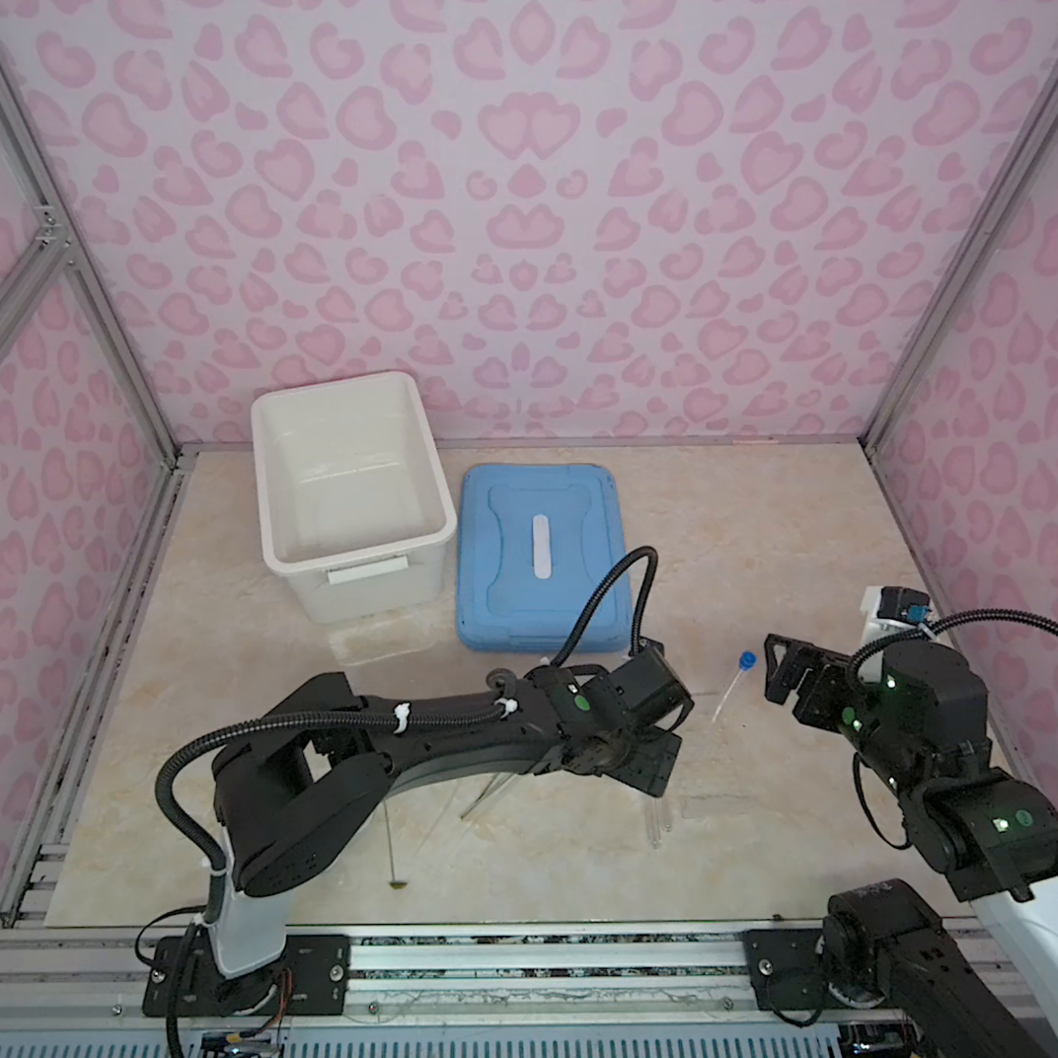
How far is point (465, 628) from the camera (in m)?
0.997
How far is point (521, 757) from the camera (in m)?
0.582
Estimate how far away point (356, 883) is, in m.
0.811
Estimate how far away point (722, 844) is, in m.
0.833
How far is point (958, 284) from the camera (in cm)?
101.1
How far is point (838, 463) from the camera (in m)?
1.217
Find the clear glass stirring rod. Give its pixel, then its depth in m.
(446, 804), 0.863 m
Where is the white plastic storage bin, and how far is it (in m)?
(353, 502), 1.154 m
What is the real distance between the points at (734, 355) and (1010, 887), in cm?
81.7
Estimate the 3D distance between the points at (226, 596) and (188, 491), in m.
0.235
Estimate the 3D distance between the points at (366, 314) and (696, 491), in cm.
58.0
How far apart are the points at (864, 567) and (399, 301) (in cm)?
77.8
